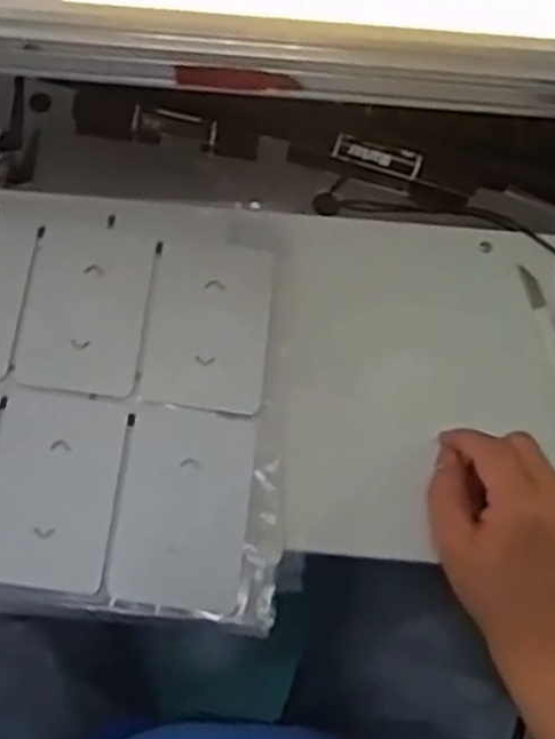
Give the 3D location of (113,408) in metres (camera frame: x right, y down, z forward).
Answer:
(-0.106, 0.025, 0.569)

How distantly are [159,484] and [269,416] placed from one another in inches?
3.27

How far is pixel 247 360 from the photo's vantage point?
0.586m

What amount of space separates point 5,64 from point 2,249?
0.133 m

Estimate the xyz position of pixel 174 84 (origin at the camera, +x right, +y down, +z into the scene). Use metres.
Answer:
(-0.063, -0.175, 0.523)

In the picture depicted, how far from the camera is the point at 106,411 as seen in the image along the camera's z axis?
0.568m

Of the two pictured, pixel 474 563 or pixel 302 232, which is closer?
pixel 474 563

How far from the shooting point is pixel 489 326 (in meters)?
0.631

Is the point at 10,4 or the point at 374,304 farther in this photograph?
the point at 374,304

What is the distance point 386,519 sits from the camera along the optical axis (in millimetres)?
589

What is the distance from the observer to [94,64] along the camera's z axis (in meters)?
0.516

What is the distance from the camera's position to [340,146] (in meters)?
0.642

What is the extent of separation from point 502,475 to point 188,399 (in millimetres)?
198

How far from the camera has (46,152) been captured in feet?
2.176

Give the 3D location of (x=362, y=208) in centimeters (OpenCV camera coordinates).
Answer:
(6.1, -11.8, 64.6)

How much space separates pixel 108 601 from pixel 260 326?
0.196m

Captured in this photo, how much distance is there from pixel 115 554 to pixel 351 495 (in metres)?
0.155

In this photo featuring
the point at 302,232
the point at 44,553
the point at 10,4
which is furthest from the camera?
the point at 302,232

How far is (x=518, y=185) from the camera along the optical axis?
25.81 inches

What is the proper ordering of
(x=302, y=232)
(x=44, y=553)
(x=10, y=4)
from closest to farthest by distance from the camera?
(x=10, y=4) → (x=44, y=553) → (x=302, y=232)

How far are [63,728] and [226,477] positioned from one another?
20.7cm

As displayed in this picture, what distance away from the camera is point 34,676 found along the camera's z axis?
61.2 centimetres

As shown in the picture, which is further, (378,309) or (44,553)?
(378,309)
